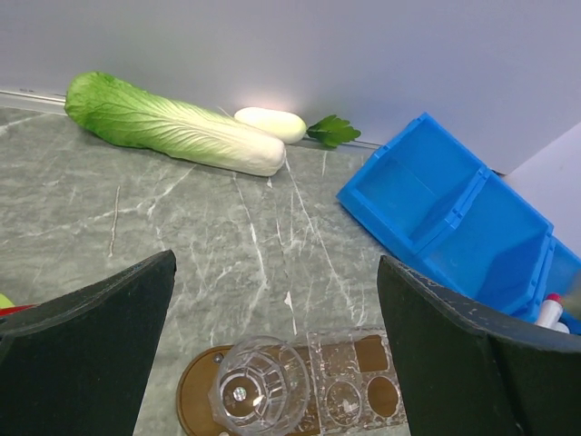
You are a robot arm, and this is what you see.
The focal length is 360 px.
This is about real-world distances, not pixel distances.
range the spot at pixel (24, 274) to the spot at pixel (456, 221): 21.9 in
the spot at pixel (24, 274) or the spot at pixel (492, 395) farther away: the spot at pixel (24, 274)
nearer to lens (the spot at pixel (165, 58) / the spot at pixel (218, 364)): the spot at pixel (218, 364)
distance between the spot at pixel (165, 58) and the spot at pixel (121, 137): 5.2 in
